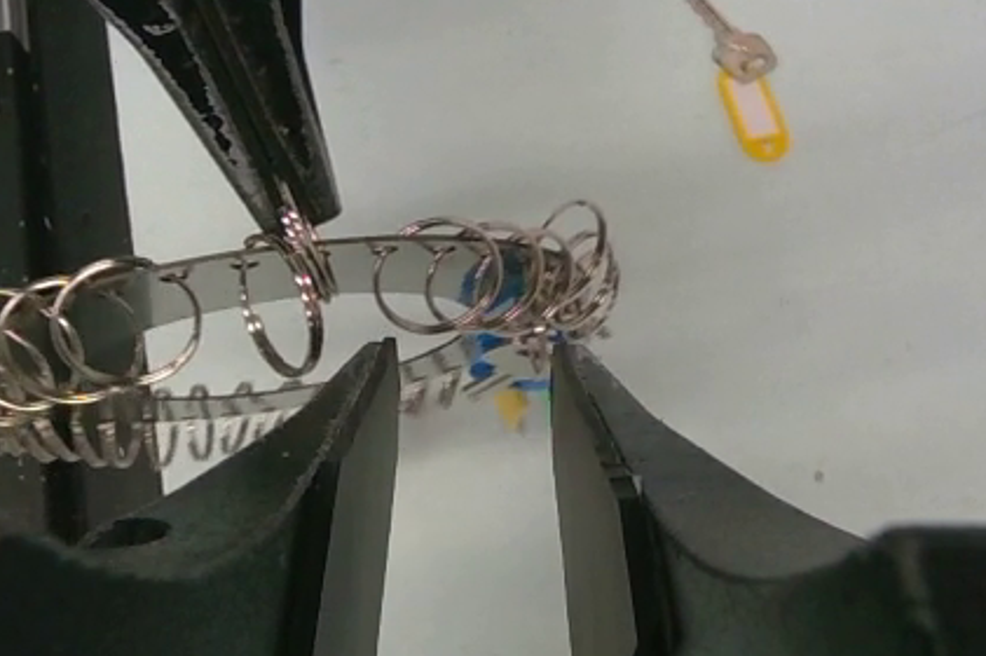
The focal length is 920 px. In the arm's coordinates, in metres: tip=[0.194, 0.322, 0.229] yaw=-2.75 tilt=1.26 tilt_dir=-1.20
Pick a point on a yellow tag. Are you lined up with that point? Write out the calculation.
Yellow tag: pixel (755, 111)
Going straight down, the gripper lands at: (454, 505)
Gap right in the image ≈ 0.132 m
Gap up in the image ≈ 0.168 m
Image right, in the arm's axes = (cos(yaw), sin(yaw)) = (cos(-2.75), sin(-2.75)) = (-0.924, -0.382)
Image up, in the arm's axes = (-sin(yaw), cos(yaw)) = (0.382, -0.924)
Move = gap right × image right + gap up × image up = 0.132 × (-0.924, -0.382) + 0.168 × (0.382, -0.924) = (-0.058, -0.206) m
Target = tip + move = (0.194, 0.322) + (-0.058, -0.206) = (0.136, 0.116) m
Distance to move = √((-0.058)² + (-0.206)²) = 0.214 m
Lined up (within 0.02 m)? 0.214 ≥ 0.02, so no
